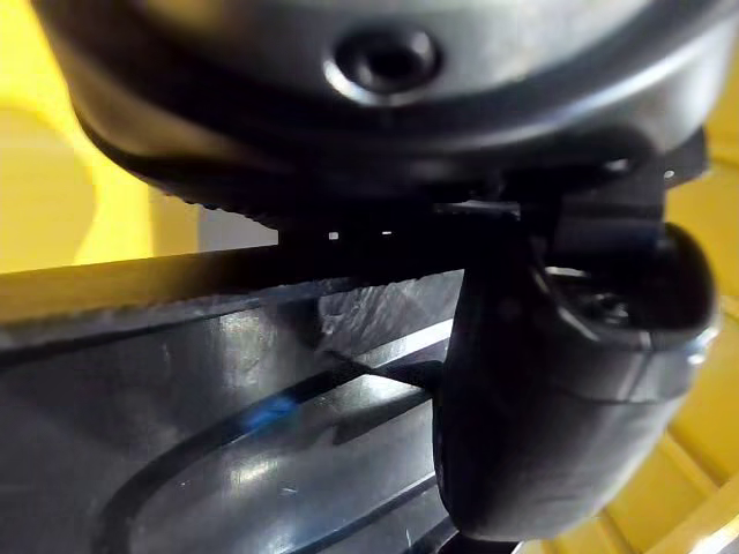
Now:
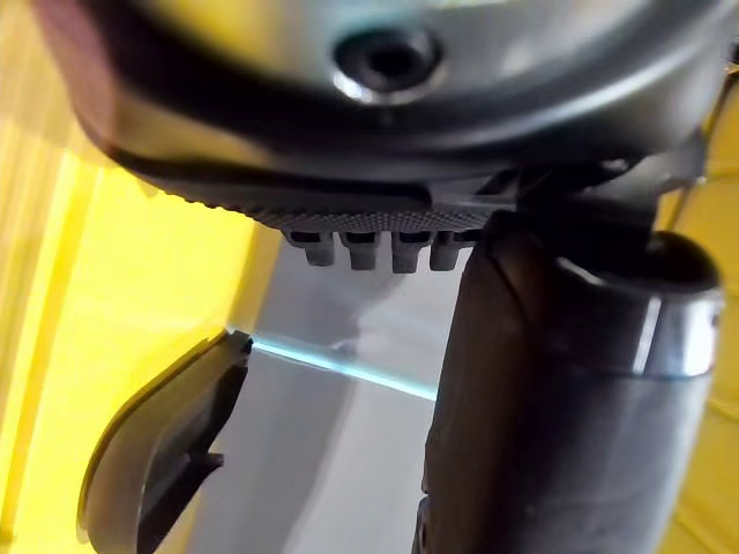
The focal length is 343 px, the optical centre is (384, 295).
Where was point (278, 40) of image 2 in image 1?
moved
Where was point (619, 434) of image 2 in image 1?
moved
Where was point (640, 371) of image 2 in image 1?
moved
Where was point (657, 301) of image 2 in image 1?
moved
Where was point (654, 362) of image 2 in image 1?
moved
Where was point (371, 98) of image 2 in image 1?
moved
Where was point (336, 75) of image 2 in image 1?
moved
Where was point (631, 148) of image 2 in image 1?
on the gripper
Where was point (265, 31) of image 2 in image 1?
moved
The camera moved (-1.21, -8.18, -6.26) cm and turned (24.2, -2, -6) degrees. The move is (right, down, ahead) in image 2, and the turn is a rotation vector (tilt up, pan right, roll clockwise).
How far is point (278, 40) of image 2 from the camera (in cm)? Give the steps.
Same point in image 1: it moved, so can't triangulate
Depth by eye ≈ 4.1 cm
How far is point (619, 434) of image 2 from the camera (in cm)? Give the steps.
Same point in image 1: it moved, so can't triangulate
Depth by eye ≈ 4.8 cm
